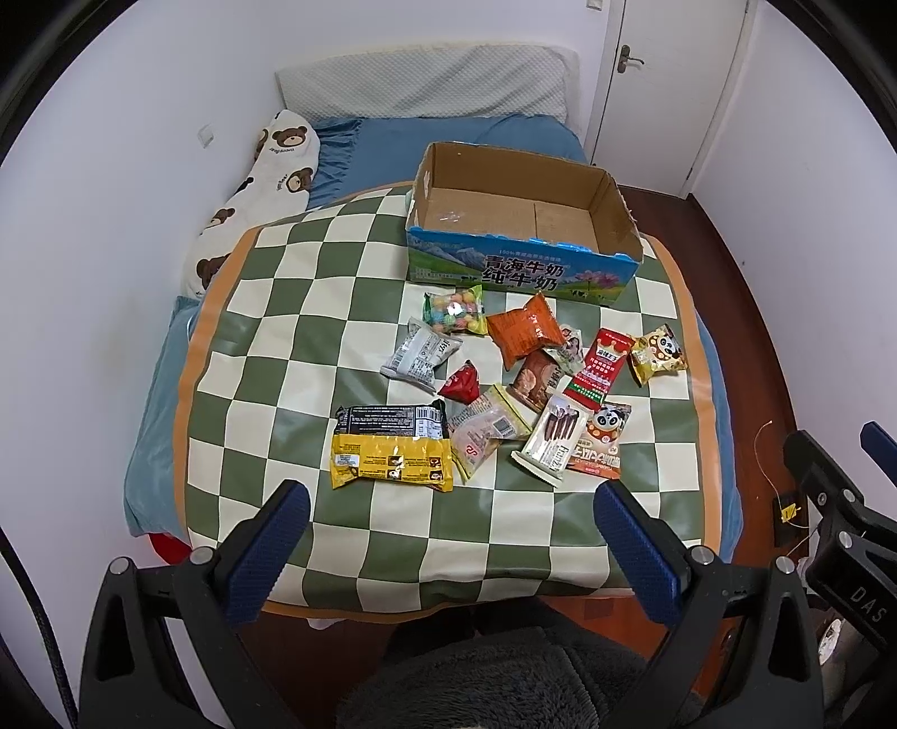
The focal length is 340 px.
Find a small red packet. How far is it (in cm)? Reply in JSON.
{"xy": [462, 388], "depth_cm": 50.9}
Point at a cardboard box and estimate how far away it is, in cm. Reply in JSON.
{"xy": [499, 218], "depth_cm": 62.4}
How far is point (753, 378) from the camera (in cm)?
150.3
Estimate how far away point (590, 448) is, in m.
0.493
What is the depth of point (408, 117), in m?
1.438
